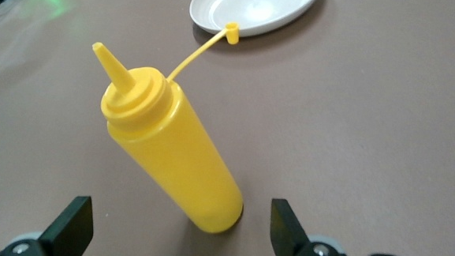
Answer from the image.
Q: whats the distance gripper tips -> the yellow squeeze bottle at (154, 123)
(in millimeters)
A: 48
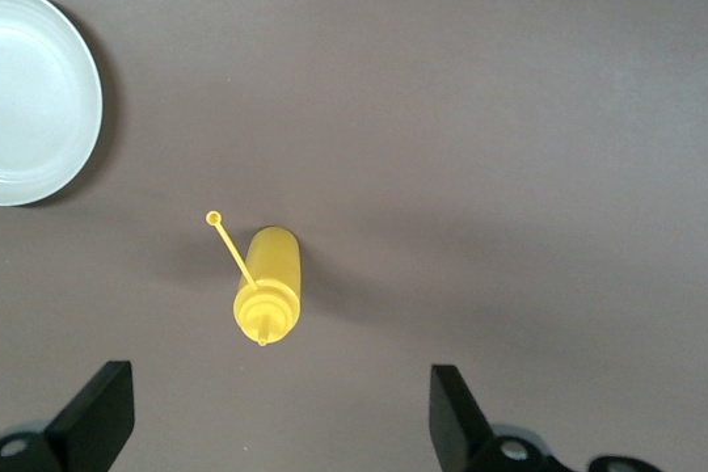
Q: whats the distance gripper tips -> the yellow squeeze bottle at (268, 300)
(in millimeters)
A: 190
